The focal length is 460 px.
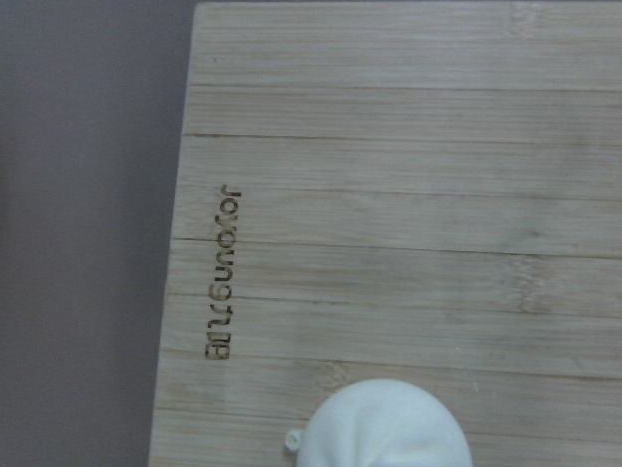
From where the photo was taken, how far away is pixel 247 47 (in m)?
0.205

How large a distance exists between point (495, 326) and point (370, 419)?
0.062 metres

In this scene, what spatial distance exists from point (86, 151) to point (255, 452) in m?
0.149

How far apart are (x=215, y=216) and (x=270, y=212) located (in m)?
0.023

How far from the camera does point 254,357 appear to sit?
185mm

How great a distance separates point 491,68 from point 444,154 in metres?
0.043

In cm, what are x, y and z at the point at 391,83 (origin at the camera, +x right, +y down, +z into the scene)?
(3.4, -6.4, 19.8)

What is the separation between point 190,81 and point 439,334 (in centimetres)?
15.1

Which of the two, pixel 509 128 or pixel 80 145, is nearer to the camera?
pixel 509 128

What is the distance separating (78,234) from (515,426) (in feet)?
0.644

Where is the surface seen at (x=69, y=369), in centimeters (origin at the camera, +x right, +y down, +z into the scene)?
(-10.2, 5.8, 19.6)

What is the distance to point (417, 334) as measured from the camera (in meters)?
0.182

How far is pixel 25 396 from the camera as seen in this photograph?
197mm

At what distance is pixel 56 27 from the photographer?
22.0cm

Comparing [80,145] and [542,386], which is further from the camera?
[80,145]

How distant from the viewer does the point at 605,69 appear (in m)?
0.190

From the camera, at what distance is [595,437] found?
17.2 cm

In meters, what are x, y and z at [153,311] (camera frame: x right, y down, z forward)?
(-0.067, 0.033, 0.198)

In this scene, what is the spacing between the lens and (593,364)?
0.175 metres

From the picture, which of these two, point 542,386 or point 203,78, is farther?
point 203,78

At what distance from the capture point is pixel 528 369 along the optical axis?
17.7 cm
